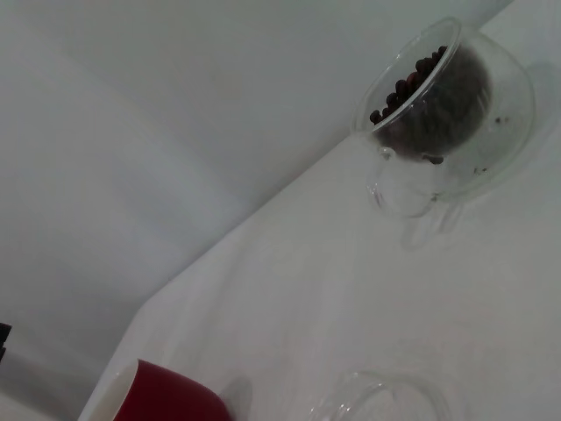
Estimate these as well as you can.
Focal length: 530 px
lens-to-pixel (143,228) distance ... 842 millimeters
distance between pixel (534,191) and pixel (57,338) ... 1160 millimeters
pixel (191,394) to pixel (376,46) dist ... 365 millimeters
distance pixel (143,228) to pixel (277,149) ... 302 millimeters
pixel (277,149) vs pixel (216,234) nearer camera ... pixel (277,149)
